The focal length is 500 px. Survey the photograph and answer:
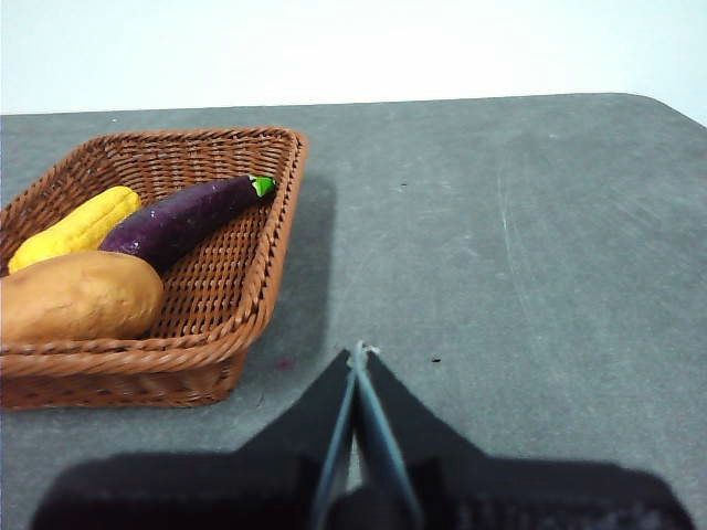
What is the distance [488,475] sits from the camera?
0.182ft

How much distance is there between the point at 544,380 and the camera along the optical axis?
28.0 cm

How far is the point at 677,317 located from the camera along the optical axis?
320mm

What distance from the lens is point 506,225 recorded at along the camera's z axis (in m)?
0.422

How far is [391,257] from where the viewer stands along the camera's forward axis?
0.386 meters

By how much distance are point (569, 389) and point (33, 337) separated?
0.902 ft

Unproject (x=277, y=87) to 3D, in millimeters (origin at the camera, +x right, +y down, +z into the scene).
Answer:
(-119, -247, 701)

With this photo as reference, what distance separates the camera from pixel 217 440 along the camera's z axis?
25.1 cm

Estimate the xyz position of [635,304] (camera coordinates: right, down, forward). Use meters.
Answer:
(0.181, 0.027, 0.332)

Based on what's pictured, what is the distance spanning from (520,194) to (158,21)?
513 millimetres

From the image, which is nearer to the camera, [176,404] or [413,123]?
[176,404]

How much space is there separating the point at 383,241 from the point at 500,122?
12.66 inches

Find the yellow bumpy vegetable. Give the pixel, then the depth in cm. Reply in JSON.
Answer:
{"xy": [75, 226], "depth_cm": 32.5}

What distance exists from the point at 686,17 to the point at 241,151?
2.044 ft

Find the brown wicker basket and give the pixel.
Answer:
(238, 298)

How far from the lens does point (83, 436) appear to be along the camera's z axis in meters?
0.253

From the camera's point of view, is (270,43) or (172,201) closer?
(172,201)

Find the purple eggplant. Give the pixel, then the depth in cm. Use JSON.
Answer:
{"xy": [188, 215], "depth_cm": 35.4}

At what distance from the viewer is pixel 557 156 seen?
540mm

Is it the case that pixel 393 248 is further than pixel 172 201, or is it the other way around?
pixel 393 248

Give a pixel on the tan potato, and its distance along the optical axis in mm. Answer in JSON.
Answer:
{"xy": [77, 296], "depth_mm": 250}
